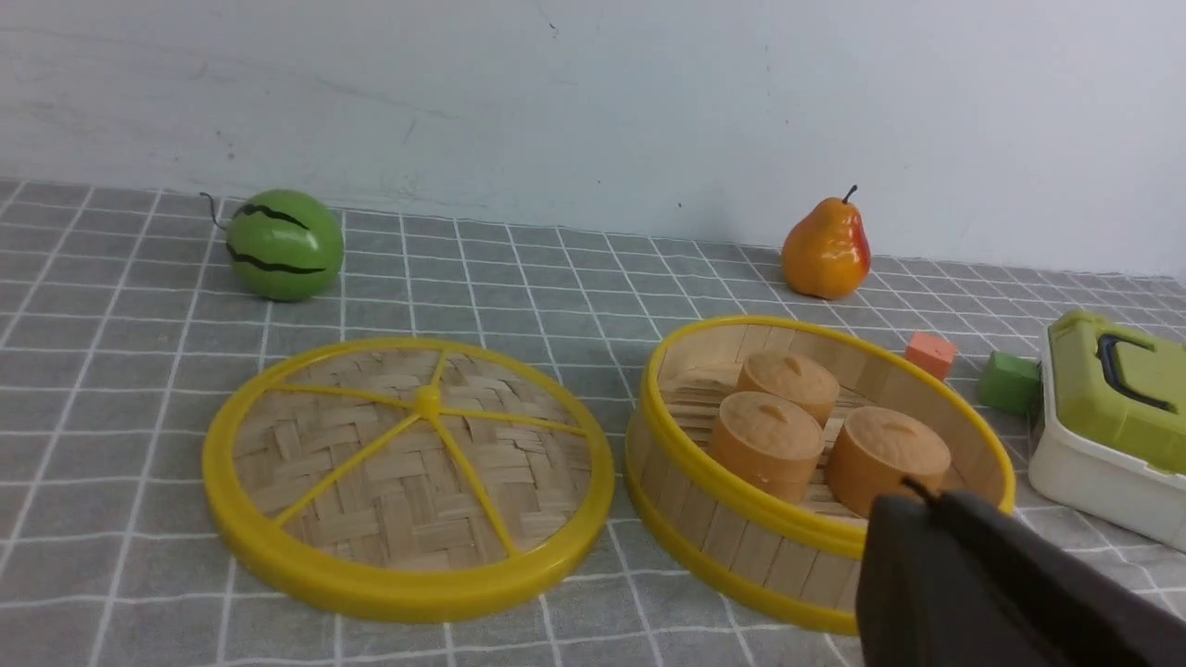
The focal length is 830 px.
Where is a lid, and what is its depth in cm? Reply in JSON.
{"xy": [408, 477], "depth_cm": 42.4}
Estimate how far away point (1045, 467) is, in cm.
56.2
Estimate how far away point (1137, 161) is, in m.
0.931
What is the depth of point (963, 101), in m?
0.837
